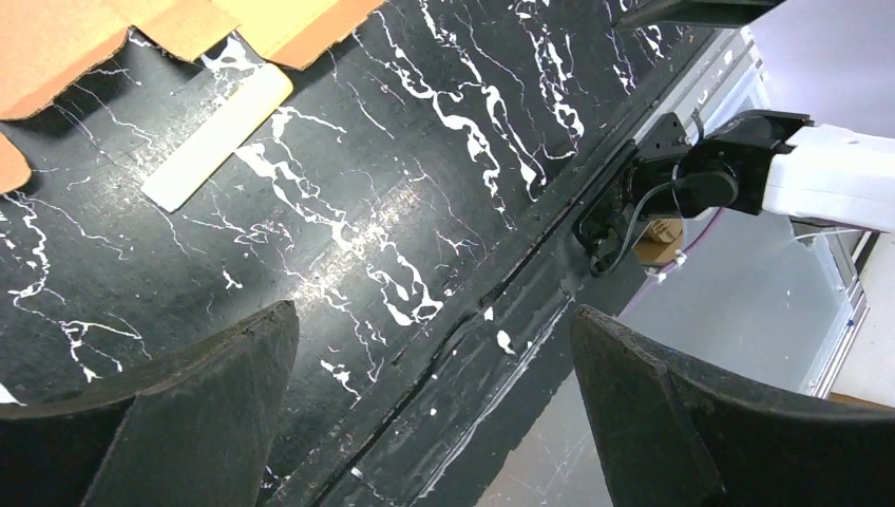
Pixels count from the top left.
Please say distance from gripper finger tip until the box at (63, 36).
Answer:
My estimate: 27.9 cm.
Is the pale yellow stick at (203, 152) within a radius of 13 cm around the gripper fingertips? (yes/no)
Answer:
no
